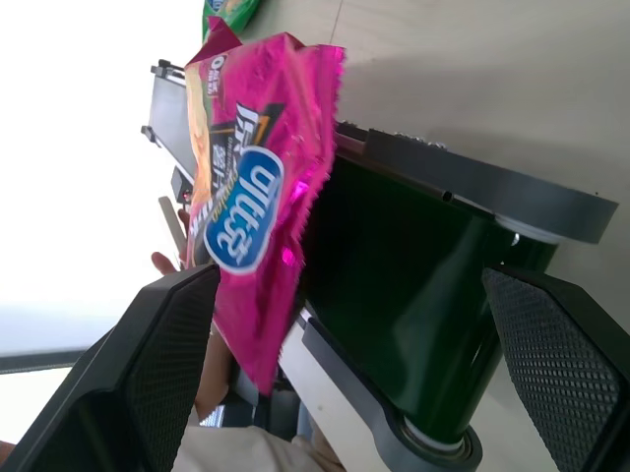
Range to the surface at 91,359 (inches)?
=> 2.5
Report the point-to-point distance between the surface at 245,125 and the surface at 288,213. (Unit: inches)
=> 1.8
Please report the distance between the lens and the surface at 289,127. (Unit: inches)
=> 4.8
